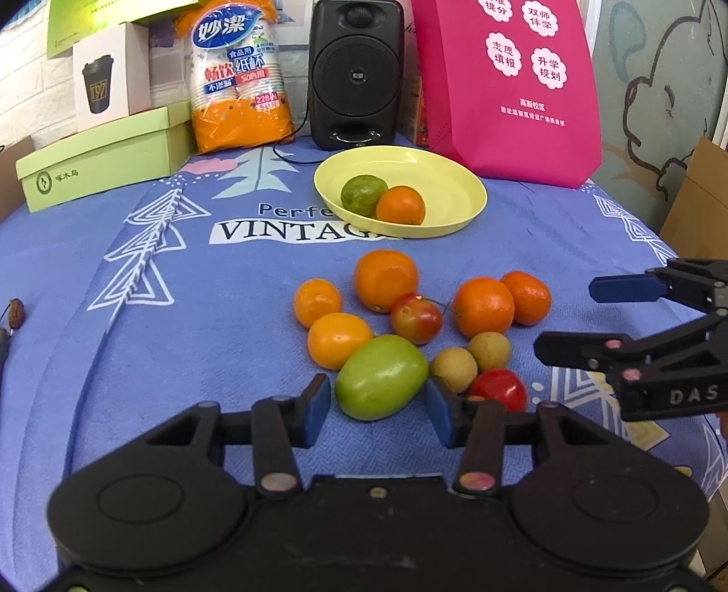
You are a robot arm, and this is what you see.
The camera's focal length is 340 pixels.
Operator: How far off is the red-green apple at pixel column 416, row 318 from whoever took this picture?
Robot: 195 millimeters
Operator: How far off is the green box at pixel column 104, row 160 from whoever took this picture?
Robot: 309 millimeters
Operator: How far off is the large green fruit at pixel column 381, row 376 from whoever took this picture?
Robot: 150 millimeters
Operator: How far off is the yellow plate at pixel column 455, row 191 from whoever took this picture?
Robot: 375 millimeters
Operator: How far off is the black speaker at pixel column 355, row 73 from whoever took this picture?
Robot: 375 millimeters
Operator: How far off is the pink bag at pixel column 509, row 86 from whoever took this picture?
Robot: 378 millimeters
